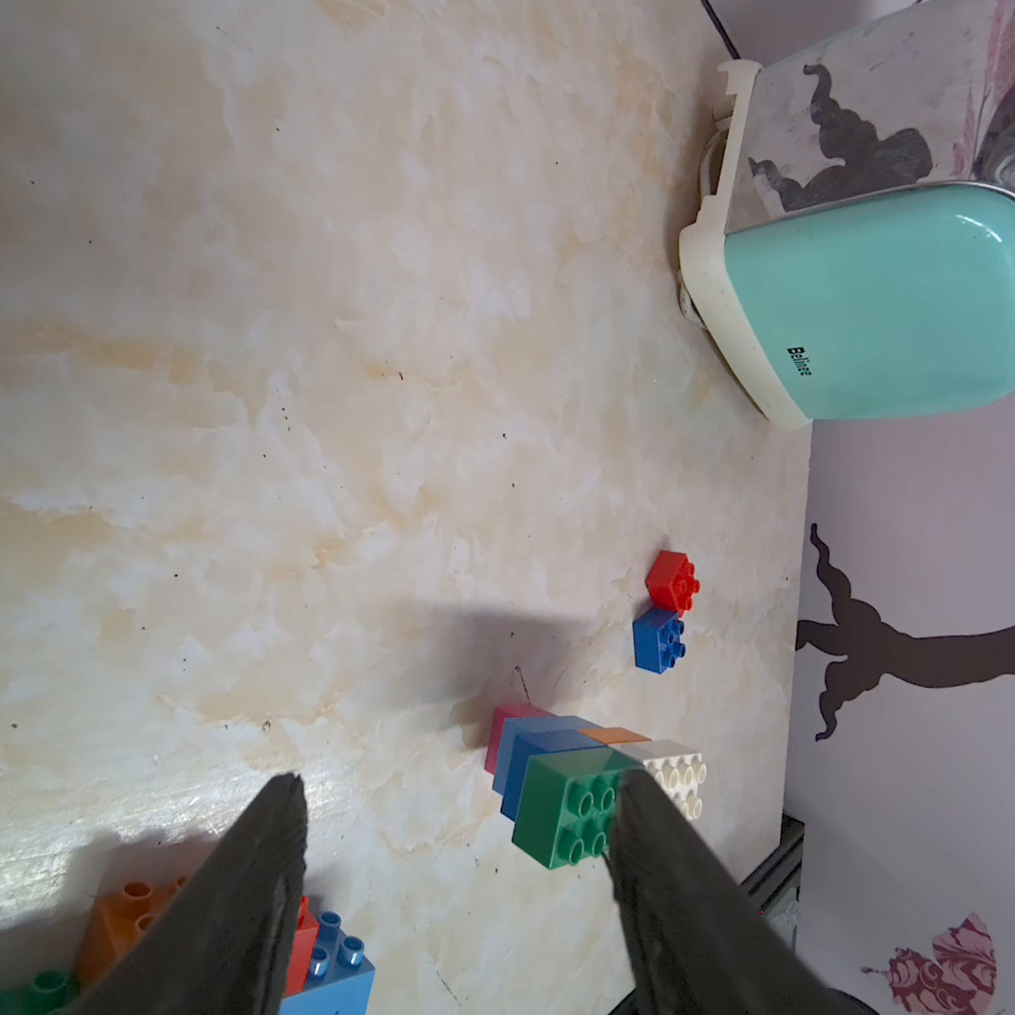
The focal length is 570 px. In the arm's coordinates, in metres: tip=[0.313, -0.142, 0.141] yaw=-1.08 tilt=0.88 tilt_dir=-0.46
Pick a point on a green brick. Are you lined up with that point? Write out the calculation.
Green brick: pixel (568, 791)
Spot straight below the gripper: (182, 652)
Error right in the image ≈ 0.112 m
Error up in the image ≈ -0.056 m
Image right, in the arm's axes = (cos(yaw), sin(yaw)) = (cos(-1.08), sin(-1.08)) = (0.471, -0.882)
Image up, in the arm's axes = (-sin(yaw), cos(yaw)) = (0.882, 0.471)
Move = error right * image right + error up * image up = 0.112 * (0.471, -0.882) + (-0.056) * (0.882, 0.471) = (0.003, -0.125) m
Goal = tip + move = (0.313, -0.142) + (0.003, -0.125) = (0.316, -0.267) m
Distance to move = sqrt(0.003^2 + (-0.125)^2) = 0.125 m
Lined up (within 0.02 m)? 0.125 >= 0.02, so no
